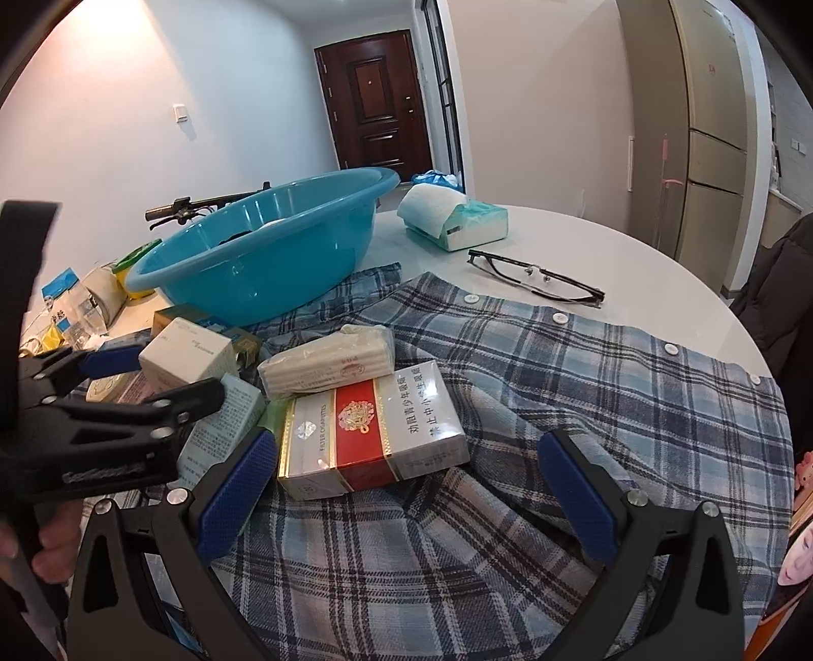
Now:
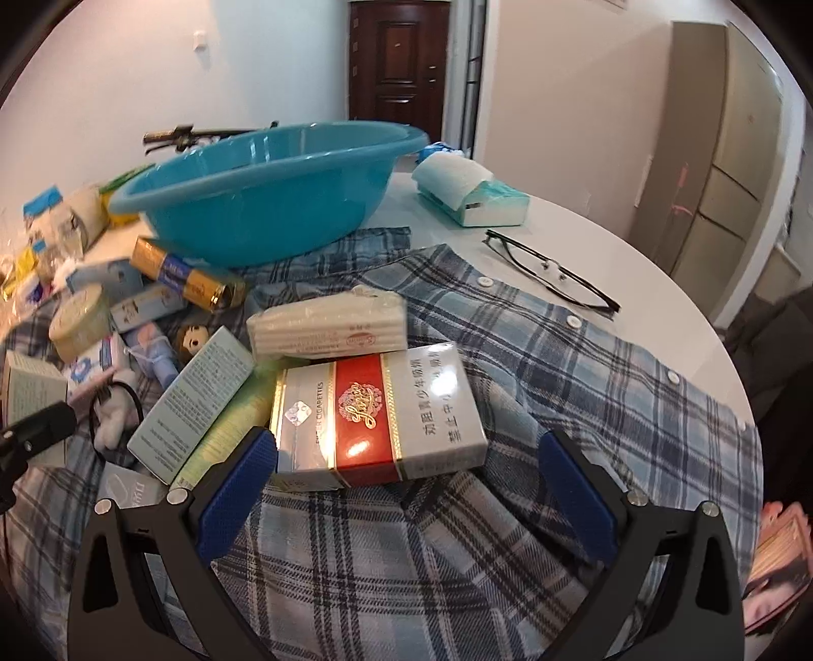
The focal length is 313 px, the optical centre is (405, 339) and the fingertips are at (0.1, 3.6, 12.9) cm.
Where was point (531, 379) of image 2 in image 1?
[520, 379]
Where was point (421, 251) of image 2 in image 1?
[409, 283]
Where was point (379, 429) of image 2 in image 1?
[371, 433]
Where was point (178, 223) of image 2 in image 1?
[190, 292]
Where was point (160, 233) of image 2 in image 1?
[175, 303]
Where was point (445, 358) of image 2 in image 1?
[426, 373]
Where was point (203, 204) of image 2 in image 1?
[209, 273]
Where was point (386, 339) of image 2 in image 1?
[374, 367]
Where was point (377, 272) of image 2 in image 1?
[371, 310]
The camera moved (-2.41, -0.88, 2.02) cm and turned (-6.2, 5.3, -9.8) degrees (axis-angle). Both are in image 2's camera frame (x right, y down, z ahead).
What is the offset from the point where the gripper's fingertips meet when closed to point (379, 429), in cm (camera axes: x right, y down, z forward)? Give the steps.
Match in image 1: (371, 433)
Lens distortion: small
Corrected for the turn = (371, 433) rotated by (6.2, -5.3, 9.8) degrees = (330, 389)
Disparity in x = 330 − 379 = -49 px
Pixels from centre = 330 − 405 = -75 px
Depth = (focal length × move right − pixels from centre × move ahead) ÷ disparity = (313 × (-2.41) − (-75) × 2.02) ÷ (-49) = (-754.33 − (-151.5)) ÷ (-49) = -602.83 ÷ (-49) = 12.3 cm
Right of the camera = (x − centre x) × depth ÷ focal length = (379 − 405) × 12.3 ÷ 313 = -1.0 cm
Down from the camera = (y − centre y) × depth ÷ focal length = (429 − 339) × 12.3 ÷ 313 = 3.5 cm
From the fingertips = (right, down, depth) − fingertips = (-1.0, 3.5, 12.3) − (0.1, 3.6, 12.9) = (-1.1, -0.1, -0.6) cm
Between the fingers? yes
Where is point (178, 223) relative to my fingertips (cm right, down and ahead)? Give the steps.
Match in image 1: (190, 292)
Lens distortion: too large to triangulate
Depth by eye ≈ 17.4 cm
Right of the camera ≈ -16.7 cm
Down from the camera ≈ -8.6 cm
From the fingertips = (right, down, depth) − fingertips = (-16.7, -8.6, 17.4) − (0.1, 3.6, 12.9) = (-16.8, -12.2, 4.5) cm
Between the fingers? no
